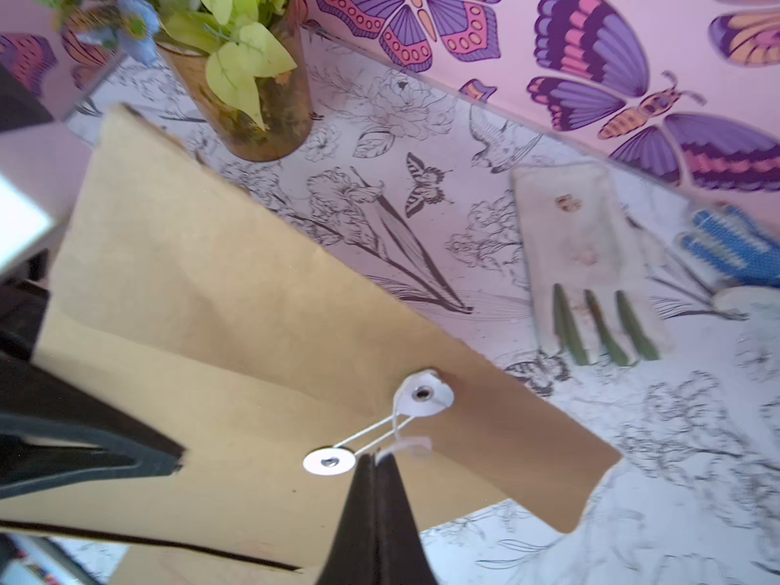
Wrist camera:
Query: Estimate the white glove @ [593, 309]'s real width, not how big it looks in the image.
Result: around 5.3 in
